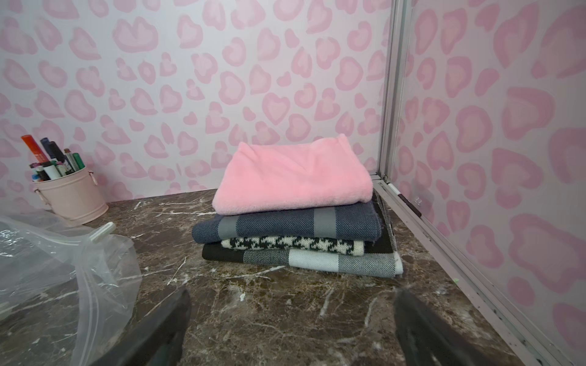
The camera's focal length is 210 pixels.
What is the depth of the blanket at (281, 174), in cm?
33.2
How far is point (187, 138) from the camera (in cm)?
57.1
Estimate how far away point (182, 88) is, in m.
0.522
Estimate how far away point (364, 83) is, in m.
0.534
